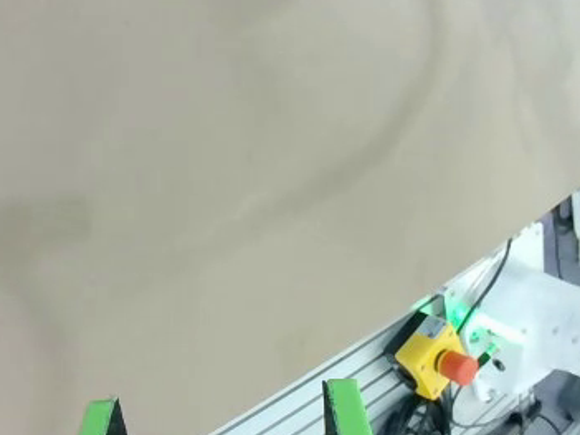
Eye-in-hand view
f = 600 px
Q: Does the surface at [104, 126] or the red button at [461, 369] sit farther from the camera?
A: I'd go with the red button at [461, 369].
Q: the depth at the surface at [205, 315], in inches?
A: 16.0 in, roughly.
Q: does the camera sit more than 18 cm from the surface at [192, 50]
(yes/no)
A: yes
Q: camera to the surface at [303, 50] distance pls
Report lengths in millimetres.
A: The camera is 413 mm from the surface at [303, 50].
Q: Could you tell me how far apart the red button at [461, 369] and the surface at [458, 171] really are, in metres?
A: Around 0.269 m, point to point.
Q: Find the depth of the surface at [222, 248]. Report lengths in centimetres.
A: The depth is 40.4 cm.
